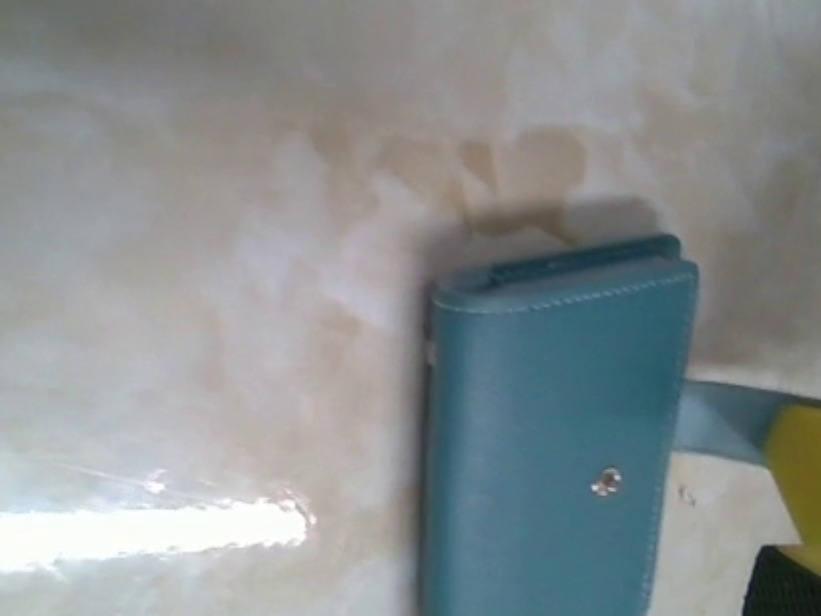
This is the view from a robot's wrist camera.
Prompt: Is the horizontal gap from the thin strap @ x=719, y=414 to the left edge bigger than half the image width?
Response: yes

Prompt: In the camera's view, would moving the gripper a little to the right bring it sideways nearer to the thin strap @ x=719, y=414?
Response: yes

